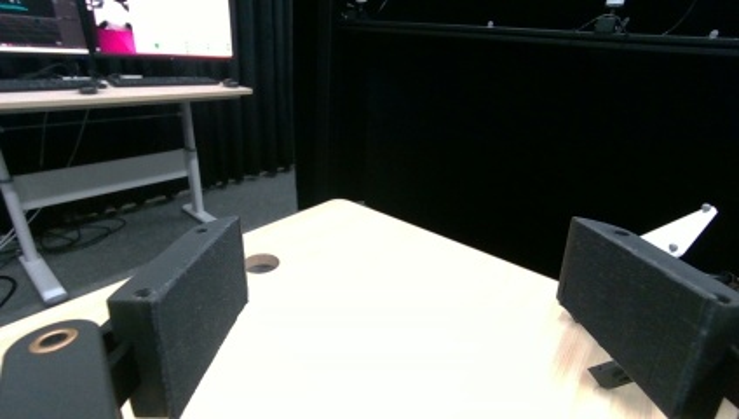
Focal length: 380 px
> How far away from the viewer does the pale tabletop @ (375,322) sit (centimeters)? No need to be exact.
Approximately 42cm.
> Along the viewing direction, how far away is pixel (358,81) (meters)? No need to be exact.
Roughly 1.70m from the viewpoint.
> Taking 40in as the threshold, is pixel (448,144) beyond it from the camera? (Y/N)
Y
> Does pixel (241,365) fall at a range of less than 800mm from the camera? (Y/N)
Y
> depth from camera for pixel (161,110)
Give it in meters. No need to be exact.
I'd estimate 1.98m.
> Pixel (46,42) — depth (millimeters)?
Pixel (46,42) sits about 1464mm away.
